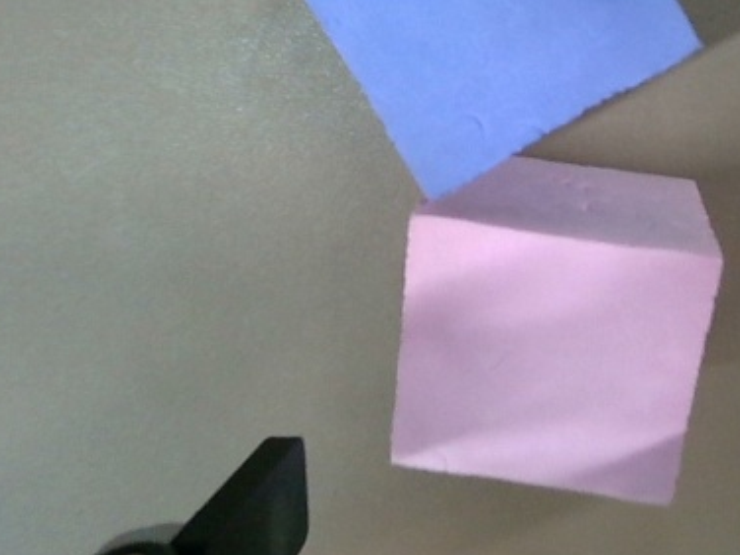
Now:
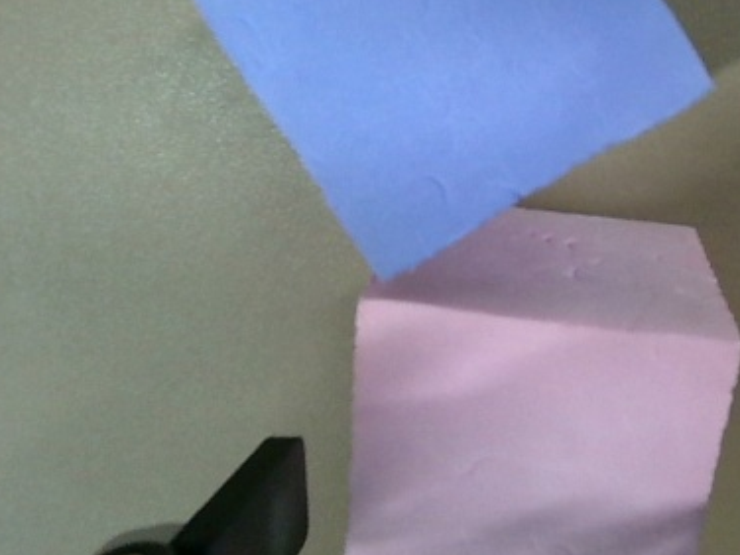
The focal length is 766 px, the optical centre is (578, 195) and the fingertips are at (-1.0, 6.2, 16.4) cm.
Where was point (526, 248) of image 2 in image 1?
[548, 188]
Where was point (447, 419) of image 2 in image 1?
[479, 319]
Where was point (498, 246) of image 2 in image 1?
[526, 186]
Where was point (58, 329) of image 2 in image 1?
[148, 257]
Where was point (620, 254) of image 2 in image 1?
[628, 196]
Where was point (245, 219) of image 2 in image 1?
[308, 165]
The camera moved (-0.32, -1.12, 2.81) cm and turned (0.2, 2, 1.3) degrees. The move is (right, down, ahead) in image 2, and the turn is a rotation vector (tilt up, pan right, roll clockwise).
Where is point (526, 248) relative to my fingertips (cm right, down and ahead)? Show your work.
In image 1: (548, 188)
Lens distortion: small
Without the rotation = (548, 188) rotated by (-0.2, -2, -1.3) degrees = (521, 192)
Shift in y = 192 - 248 = -56 px
Pixels from centre = 192 - 195 = -3 px
Depth = (focal length * move down - pixels from centre * move ahead) / shift = (766 * (-1.12) - (-3) * 2.81) / (-56) = (-857.92 - (-8.43)) / (-56) = -849.49 / (-56) = 15.2 cm
Right of the camera = (x - centre x) * depth / focal length = (526 - 578) * 15.2 / 766 = -1.0 cm
Down from the camera = (y - centre y) * depth / focal length = (248 - 195) * 15.2 / 766 = 1.1 cm
Offset = (right, down, depth) - fingertips = (-1.0, 1.1, 15.2) - (-1.0, 6.2, 16.4) = (0.0, -5.1, -1.2) cm
Would the fingertips close on that exact spot? no
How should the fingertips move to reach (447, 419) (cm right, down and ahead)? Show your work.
In image 1: (479, 319)
Lens distortion: small
Without the rotation = (479, 319) rotated by (-0.2, -2, -1.3) degrees = (455, 325)
Shift in y = 325 - 419 = -94 px
Pixels from centre = 325 - 195 = 130 px
Depth = (focal length * move down - pixels from centre * move ahead) / shift = (766 * (-1.12) - 130 * 2.81) / (-94) = (-857.92 - 365.3) / (-94) = -1223.22 / (-94) = 13.0 cm
Right of the camera = (x - centre x) * depth / focal length = (447 - 578) * 13.0 / 766 = -2.2 cm
Down from the camera = (y - centre y) * depth / focal length = (419 - 195) * 13.0 / 766 = 3.8 cm
Offset = (right, down, depth) - fingertips = (-2.2, 3.8, 13.0) - (-1.0, 6.2, 16.4) = (-1.2, -2.4, -3.4) cm
Would the fingertips close on that exact spot? no
